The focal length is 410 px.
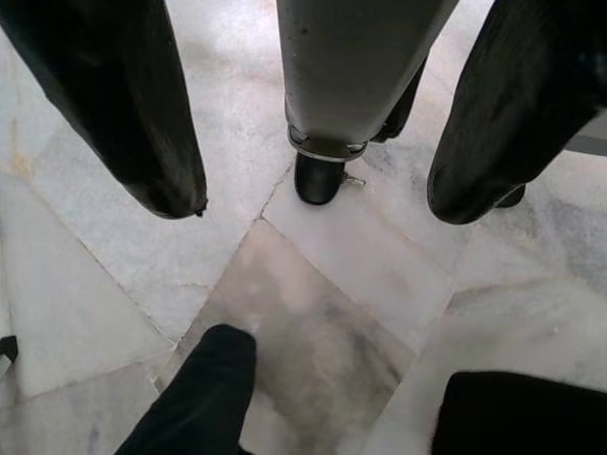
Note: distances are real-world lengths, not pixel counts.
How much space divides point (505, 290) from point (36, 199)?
71.5 cm

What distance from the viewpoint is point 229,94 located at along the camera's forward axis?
0.63m

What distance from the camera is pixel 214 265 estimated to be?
24.05 inches

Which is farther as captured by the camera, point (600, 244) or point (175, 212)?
point (600, 244)

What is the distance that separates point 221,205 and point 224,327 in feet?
0.58

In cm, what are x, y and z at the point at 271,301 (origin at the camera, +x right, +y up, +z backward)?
(-4.8, -10.9, -60.6)

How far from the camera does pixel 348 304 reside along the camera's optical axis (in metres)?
0.61

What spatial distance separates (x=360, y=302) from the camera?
606mm

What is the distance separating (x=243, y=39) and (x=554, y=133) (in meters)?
0.64

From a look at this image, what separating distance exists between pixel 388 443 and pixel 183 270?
39.5 cm

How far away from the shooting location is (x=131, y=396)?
59.7cm

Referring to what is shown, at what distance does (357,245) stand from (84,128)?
554 mm

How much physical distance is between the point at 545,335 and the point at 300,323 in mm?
367

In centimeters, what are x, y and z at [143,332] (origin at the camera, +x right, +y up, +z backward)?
(-23.6, -15.5, -60.5)

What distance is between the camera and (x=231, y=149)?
62.2 centimetres

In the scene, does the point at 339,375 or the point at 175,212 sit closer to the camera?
the point at 175,212

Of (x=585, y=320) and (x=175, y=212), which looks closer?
(x=175, y=212)

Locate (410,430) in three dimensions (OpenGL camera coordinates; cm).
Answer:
(15.7, -30.0, -59.4)

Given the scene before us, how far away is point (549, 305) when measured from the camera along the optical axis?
605mm

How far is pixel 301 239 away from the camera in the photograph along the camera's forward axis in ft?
2.01

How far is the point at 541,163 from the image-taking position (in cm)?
7.3
